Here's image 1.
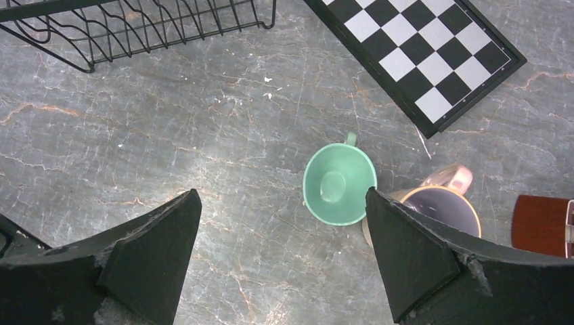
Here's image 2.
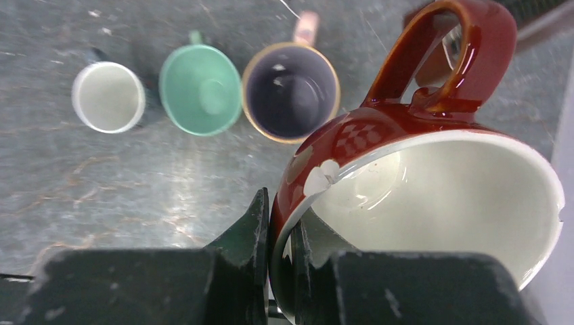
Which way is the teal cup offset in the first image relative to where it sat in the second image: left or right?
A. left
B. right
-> B. right
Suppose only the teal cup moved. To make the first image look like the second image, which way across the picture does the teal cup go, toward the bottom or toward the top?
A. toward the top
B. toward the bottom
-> A. toward the top
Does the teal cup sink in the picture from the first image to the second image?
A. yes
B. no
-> B. no
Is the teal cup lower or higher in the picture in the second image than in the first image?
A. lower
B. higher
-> B. higher
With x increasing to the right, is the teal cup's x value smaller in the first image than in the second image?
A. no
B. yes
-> A. no
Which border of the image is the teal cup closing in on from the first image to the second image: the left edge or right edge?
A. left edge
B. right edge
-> A. left edge
